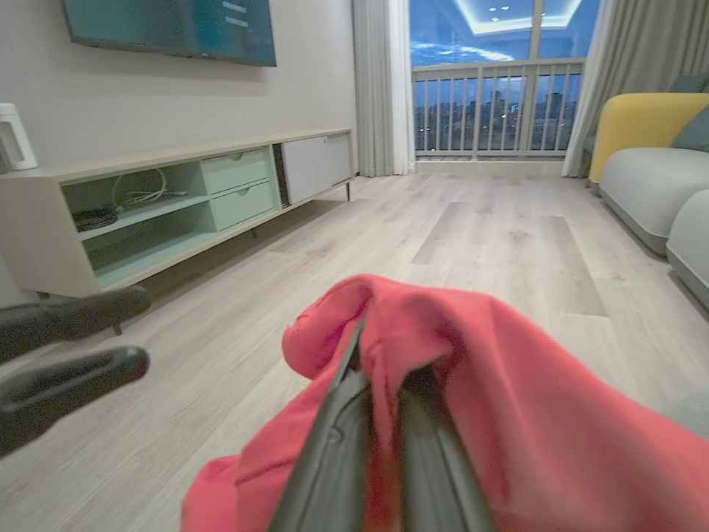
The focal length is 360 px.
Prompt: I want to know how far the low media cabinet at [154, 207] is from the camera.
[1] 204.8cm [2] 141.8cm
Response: 2

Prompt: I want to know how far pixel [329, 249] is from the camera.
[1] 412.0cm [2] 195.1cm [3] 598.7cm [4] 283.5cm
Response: 2

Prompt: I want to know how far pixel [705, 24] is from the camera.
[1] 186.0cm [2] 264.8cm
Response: 2

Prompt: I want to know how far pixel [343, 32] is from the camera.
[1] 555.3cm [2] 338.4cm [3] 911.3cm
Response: 2

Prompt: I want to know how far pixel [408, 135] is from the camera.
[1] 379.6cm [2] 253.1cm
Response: 1

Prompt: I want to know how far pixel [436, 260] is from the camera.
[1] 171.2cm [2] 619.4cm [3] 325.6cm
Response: 1

